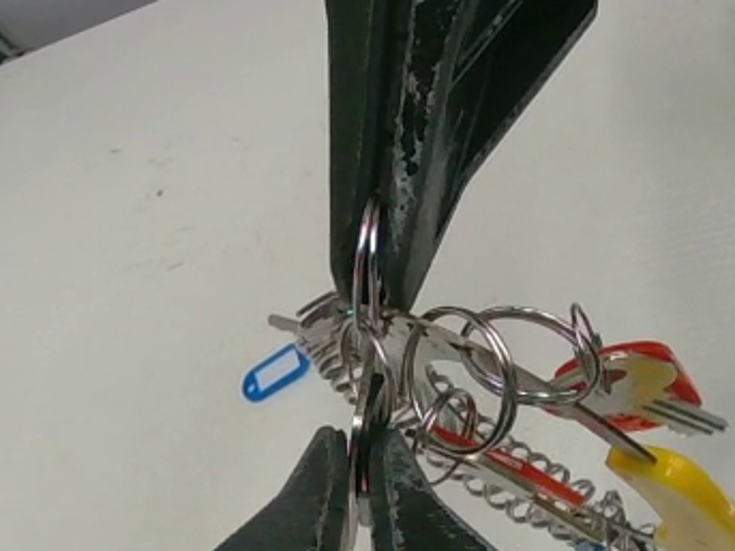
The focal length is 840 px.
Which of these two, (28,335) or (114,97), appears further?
(114,97)

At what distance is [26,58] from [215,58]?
25.2cm

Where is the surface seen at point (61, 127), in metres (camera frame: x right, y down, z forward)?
(-0.265, -0.126, 0.736)

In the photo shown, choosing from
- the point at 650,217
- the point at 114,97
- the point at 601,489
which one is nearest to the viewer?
the point at 601,489

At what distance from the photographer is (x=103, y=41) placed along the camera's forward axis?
0.768 m

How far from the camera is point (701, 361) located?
0.391 metres

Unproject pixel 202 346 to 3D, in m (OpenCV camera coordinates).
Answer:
(-0.106, 0.046, 0.537)

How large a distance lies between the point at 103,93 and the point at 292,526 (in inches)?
27.31

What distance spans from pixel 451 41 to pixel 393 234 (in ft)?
0.096

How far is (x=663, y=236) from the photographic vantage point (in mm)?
432

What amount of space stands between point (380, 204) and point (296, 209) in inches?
16.98

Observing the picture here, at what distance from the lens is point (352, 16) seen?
0.412ft

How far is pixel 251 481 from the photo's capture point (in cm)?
47.0

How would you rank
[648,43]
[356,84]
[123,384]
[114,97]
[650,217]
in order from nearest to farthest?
[356,84] → [650,217] → [648,43] → [123,384] → [114,97]

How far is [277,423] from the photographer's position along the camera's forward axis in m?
0.482

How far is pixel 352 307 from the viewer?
0.449ft

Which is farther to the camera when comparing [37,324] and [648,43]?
[37,324]

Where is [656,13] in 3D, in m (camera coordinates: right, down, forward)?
(0.170, -0.153, 0.505)

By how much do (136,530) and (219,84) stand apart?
0.345m

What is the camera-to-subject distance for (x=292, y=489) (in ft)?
0.361

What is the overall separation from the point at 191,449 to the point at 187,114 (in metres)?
0.282

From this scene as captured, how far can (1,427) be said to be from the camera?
0.585 m

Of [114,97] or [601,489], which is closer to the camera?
[601,489]
